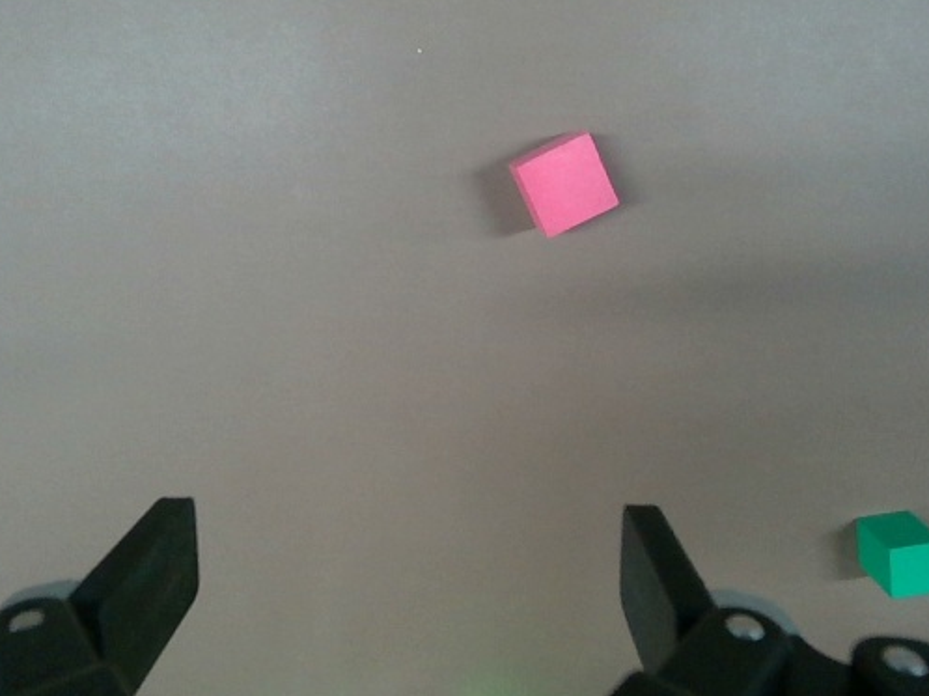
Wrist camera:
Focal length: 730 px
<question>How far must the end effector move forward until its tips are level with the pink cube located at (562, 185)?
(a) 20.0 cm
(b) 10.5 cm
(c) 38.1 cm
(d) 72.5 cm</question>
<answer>(c) 38.1 cm</answer>
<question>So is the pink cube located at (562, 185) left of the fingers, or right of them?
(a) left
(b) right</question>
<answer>(b) right</answer>
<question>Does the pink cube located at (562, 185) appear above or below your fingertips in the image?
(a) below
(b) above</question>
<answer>(b) above</answer>
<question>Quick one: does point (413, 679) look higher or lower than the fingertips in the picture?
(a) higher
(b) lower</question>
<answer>(b) lower</answer>
